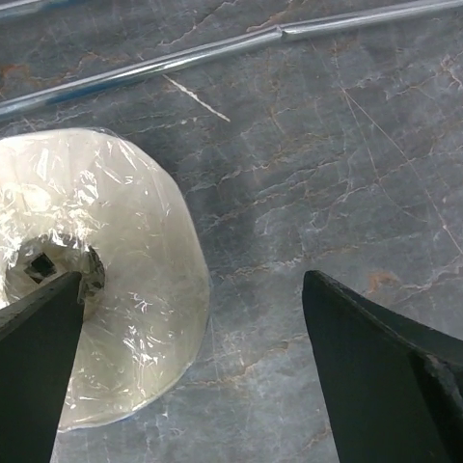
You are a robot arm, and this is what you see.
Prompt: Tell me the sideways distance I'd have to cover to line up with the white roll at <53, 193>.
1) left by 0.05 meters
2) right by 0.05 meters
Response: 1

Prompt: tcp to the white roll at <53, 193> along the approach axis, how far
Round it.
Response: 0.02 meters.

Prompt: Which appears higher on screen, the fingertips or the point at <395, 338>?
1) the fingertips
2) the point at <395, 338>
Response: 1

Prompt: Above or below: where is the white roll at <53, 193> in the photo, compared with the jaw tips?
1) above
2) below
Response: 1

